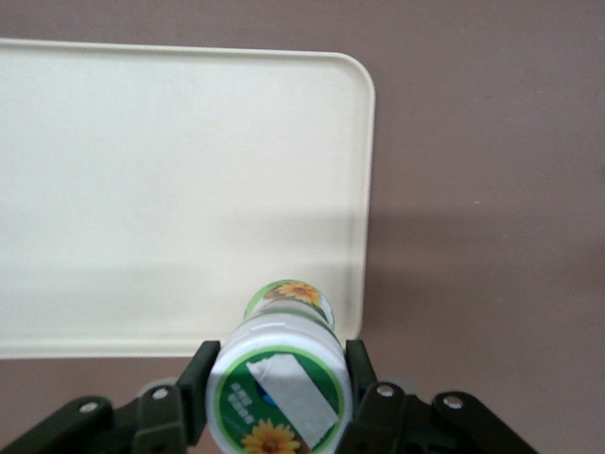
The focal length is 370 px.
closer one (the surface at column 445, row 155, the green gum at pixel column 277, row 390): green gum at pixel column 277, row 390
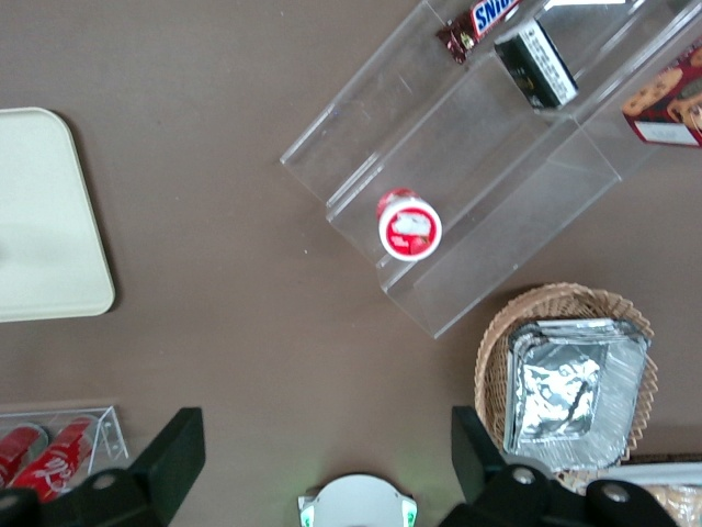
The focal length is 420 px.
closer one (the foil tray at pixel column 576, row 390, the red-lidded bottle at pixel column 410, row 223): red-lidded bottle
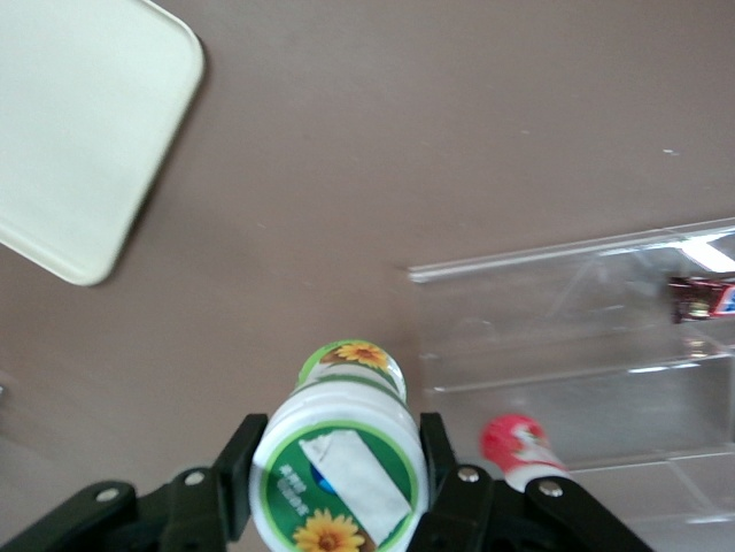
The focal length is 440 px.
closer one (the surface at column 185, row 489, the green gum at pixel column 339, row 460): surface at column 185, row 489
